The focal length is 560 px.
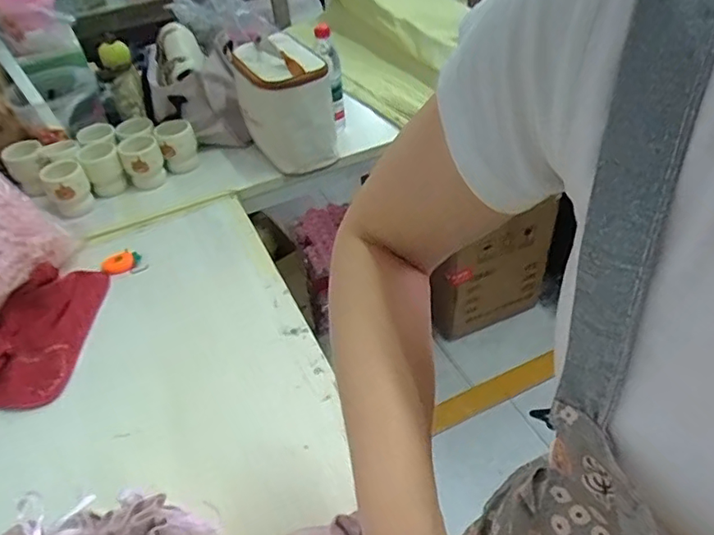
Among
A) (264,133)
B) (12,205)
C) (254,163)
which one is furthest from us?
(254,163)

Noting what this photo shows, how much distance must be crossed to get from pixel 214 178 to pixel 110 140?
0.212 meters

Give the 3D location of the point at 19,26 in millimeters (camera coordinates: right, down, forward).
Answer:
(-770, -549, 1271)

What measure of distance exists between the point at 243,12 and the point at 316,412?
1.087 m

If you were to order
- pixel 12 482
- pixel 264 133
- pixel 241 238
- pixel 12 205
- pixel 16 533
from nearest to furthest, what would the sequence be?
pixel 16 533 < pixel 12 482 < pixel 12 205 < pixel 241 238 < pixel 264 133

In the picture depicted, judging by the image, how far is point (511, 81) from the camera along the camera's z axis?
0.806 ft

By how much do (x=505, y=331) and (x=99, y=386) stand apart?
47.73 inches

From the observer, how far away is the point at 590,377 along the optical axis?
23.0 centimetres

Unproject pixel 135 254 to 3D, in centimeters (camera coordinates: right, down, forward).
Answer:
(-37.7, -2.2, 95.0)

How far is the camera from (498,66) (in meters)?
0.251

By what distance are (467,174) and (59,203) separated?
0.951 meters

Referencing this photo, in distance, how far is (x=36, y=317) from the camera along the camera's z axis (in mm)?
828

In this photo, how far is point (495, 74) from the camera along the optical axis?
25.5 centimetres

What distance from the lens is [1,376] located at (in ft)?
2.522

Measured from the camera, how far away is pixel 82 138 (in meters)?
1.116

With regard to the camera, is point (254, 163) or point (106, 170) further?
point (254, 163)

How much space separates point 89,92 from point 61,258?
1.386ft

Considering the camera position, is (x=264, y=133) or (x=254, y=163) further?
(x=254, y=163)

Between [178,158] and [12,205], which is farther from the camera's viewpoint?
[178,158]

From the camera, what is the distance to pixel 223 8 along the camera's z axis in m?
1.293

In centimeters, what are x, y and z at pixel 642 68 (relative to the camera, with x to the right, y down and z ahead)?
(10.1, -7.0, 19.7)

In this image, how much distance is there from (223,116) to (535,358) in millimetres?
1061

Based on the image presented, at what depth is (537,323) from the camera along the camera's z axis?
1.678m
